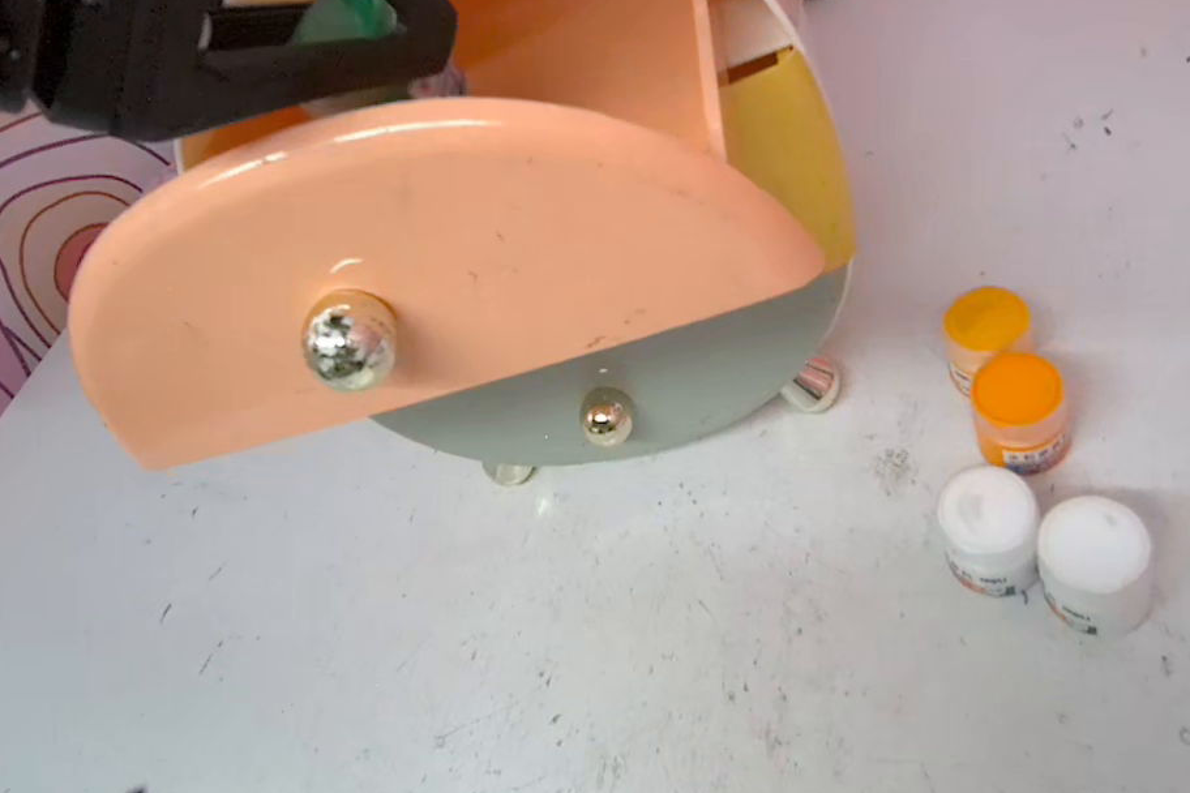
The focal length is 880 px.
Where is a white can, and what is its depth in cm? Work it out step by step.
Position in the image: (985, 508)
Edges: (941, 531), (1036, 531)
Span in the image = 1036 - 941 = 95 px
Physical span ≈ 3.1 cm
Distance from the camera = focal length · physical span / span in the image = 880 · 3.1 / 95 = 28.7 cm
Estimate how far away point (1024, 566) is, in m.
0.305
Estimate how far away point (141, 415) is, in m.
0.251
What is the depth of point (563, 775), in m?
0.349
